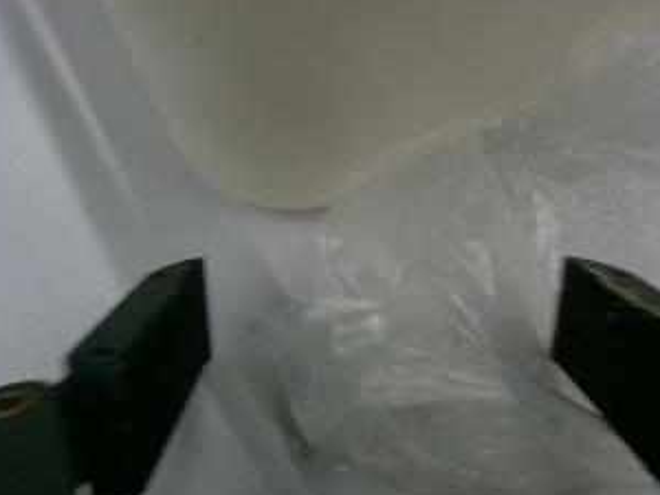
### In three-dimensional space, how far apart are the point at (249, 280) and the point at (421, 102)? (in cm) A rough figure will do. Leave out the unit.
8

### Can you tell how far the point at (575, 5) is from the camera? (in cm) A rough figure will do. Leave out the unit.
16

### Depth estimate for the point at (249, 280), please. (in cm) A rough figure will do. Leave out the unit.
10

### Work out how far the point at (617, 51) is from the camera's viewpoint. (in cm) A rough figure will do. Leave out the unit.
15

### How far away does the point at (75, 214) sit from the point where this was shot? (in cm) A rough figure will do. Leave out the unit.
12

### From the camera, how far is the point at (56, 155)? (in cm) A rough figure will do. Leave out the unit.
13

### From this vantage point, how far off is the point at (421, 102)? (in cm) A rough figure will do. Leave out the unit.
14

